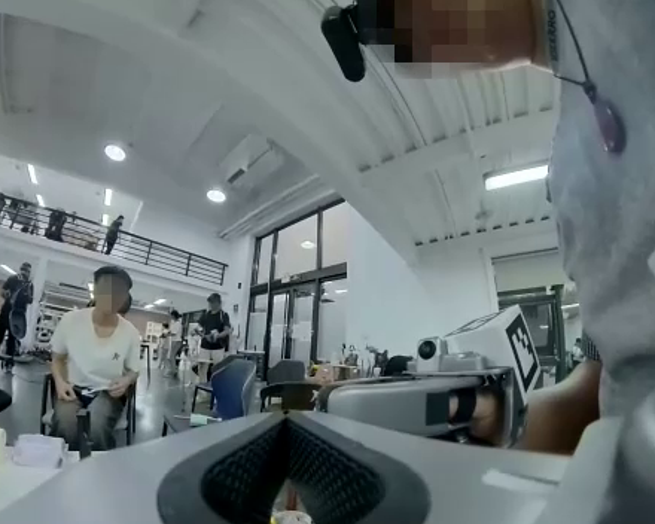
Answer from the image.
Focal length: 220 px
Comparing the point at <317, 121> and the point at <335, 179>, the more distant object is the point at <335, 179>.
When the point at <438, 231> and the point at <171, 188> are compared by distance to the camera, the closer is the point at <438, 231>.
The camera sees the point at <177, 133> at a depth of 4.28 m.
Along the camera's viewing axis, the point at <404, 154> is 2.00 m out.
